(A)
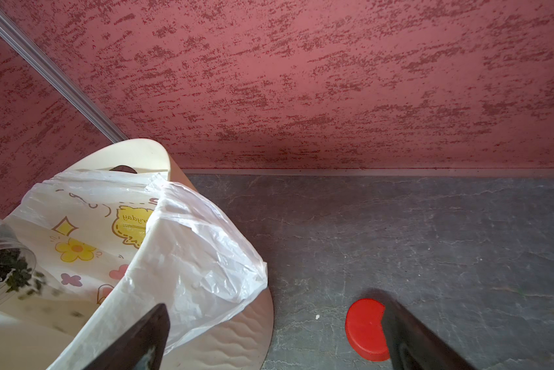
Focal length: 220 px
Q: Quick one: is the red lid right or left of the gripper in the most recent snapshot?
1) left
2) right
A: 2
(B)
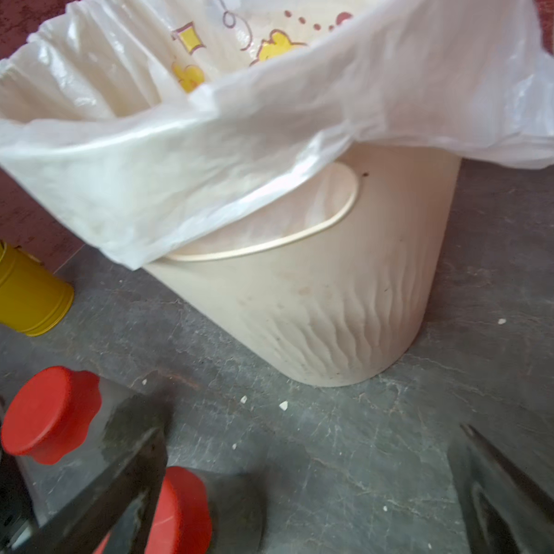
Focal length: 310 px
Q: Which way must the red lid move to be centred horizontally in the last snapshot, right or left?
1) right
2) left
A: 1
